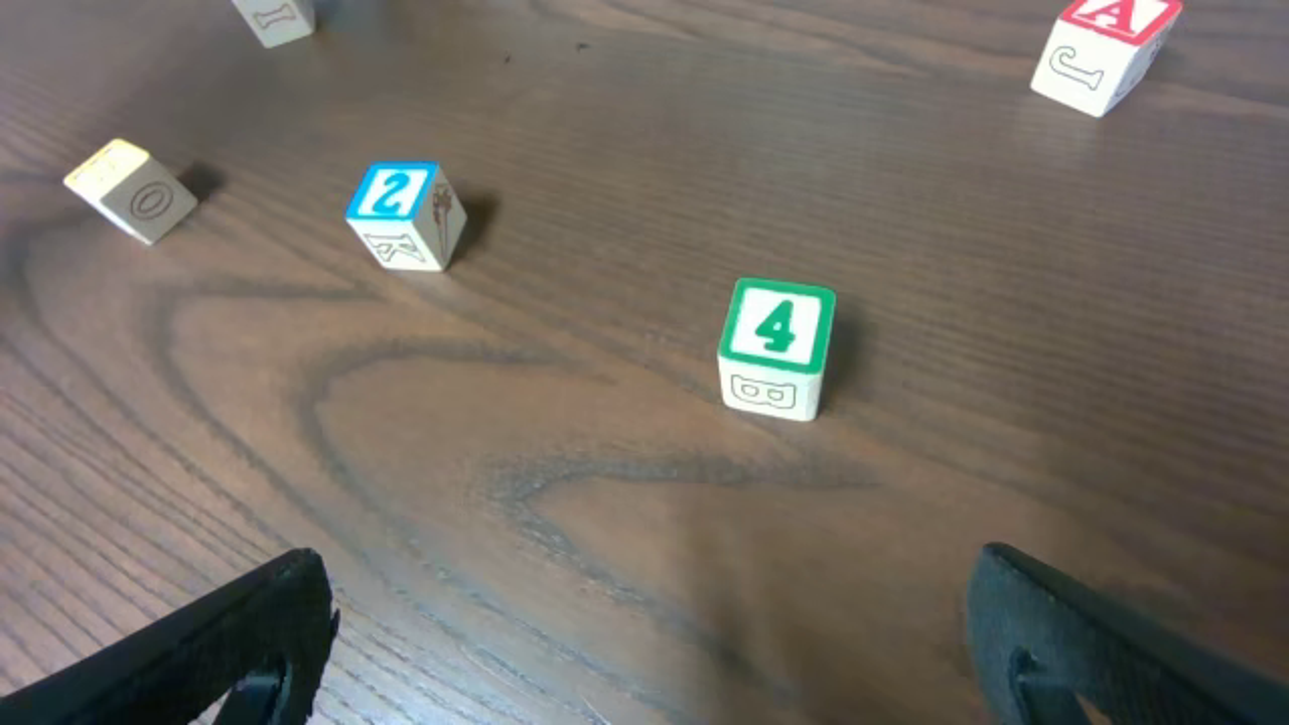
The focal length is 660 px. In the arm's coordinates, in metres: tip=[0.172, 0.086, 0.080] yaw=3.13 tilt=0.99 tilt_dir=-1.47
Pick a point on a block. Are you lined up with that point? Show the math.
Block: pixel (772, 355)
Going straight down, the gripper lands at: (699, 673)
Offset right in the image: about 0.027 m
Offset up in the image: about 0.077 m
Image right, in the arm's axes = (cos(yaw), sin(yaw)) = (cos(3.13), sin(3.13)) = (-1.000, 0.012)
Image up, in the arm's axes = (-sin(yaw), cos(yaw)) = (-0.012, -1.000)
Move = offset right * image right + offset up * image up = 0.027 * (-1.000, 0.012) + 0.077 * (-0.012, -1.000) = (-0.028, -0.077) m
Goal = tip + move = (0.172, 0.086) + (-0.028, -0.077) = (0.144, 0.009) m
Distance to move = sqrt((-0.028)^2 + (-0.077)^2) = 0.082 m
Lined up (within 0.02 m)? 0.082 >= 0.02, so no
